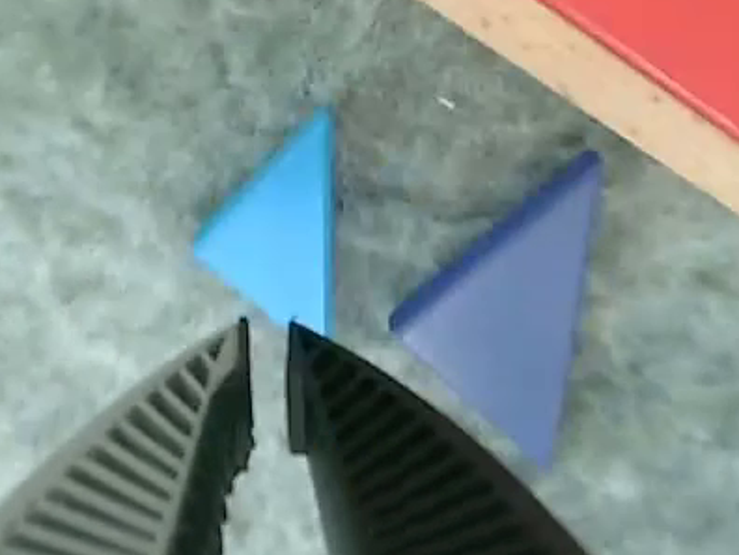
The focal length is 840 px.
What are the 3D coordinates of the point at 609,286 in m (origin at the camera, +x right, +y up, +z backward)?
(0.046, -0.002, -0.163)

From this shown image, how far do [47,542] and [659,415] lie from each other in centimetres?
13.2

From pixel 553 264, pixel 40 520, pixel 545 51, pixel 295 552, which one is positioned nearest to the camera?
pixel 40 520

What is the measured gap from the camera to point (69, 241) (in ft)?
0.499

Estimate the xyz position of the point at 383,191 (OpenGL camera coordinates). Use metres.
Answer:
(0.003, 0.015, -0.151)

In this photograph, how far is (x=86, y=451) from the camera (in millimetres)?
95

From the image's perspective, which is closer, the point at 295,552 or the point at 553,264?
the point at 553,264

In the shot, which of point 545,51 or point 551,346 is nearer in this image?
point 545,51

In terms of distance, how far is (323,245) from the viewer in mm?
146

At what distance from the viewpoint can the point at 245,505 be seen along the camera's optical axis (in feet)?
0.600

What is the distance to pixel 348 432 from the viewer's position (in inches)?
4.12

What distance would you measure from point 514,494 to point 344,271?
0.074 meters

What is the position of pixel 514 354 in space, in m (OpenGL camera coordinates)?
(0.027, -0.014, -0.159)

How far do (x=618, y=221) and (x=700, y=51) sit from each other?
0.036 metres

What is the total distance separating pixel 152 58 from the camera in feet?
0.448

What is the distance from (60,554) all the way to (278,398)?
3.49 inches

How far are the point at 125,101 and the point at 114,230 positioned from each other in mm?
25

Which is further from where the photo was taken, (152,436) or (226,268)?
(226,268)

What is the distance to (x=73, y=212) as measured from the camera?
0.149m

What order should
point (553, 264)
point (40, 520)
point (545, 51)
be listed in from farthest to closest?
point (553, 264) → point (545, 51) → point (40, 520)

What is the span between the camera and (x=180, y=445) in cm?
9.7

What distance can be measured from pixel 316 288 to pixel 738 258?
0.079 m

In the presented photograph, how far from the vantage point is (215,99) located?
5.54 inches
